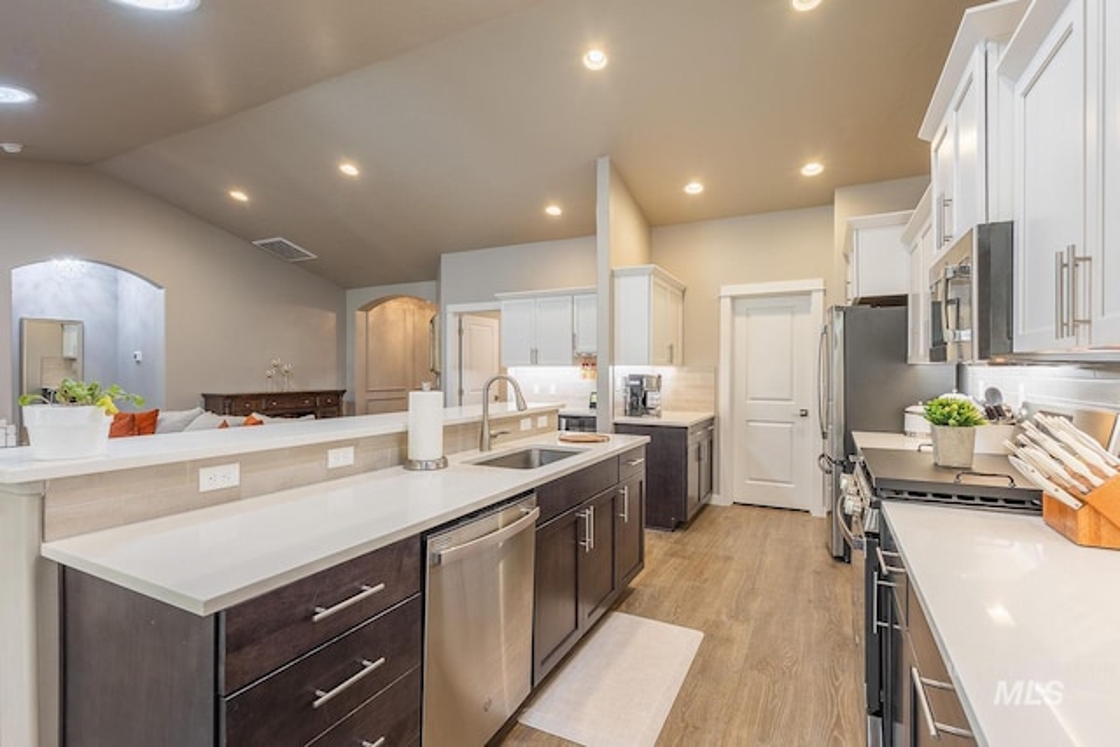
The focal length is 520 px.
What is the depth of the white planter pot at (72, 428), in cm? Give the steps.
Opposite edges: (23, 422), (111, 422)
Real size ≈ 22.3 cm
Apparent size = 111 − 23 = 88 px
Distance = focal length × real size / apparent size = 520 × 22.3 / 88 = 131.8 cm
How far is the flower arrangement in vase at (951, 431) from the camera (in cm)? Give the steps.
Opposite edges: (955, 393), (955, 468)
Real size ≈ 27.4 cm
Apparent size = 468 − 393 = 75 px
Distance = focal length × real size / apparent size = 520 × 27.4 / 75 = 190.0 cm
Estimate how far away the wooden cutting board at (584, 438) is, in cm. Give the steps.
Opposite edges: (558, 437), (609, 438)
Real size ≈ 31.3 cm
Apparent size = √((609 − 558)² + (438 − 437)²) = 51 px
Distance = focal length × real size / apparent size = 520 × 31.3 / 51 = 319.1 cm
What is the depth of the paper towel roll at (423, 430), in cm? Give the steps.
Opposite edges: (425, 390), (425, 462)
Real size ≈ 30.1 cm
Apparent size = 462 − 390 = 72 px
Distance = focal length × real size / apparent size = 520 × 30.1 / 72 = 217.4 cm
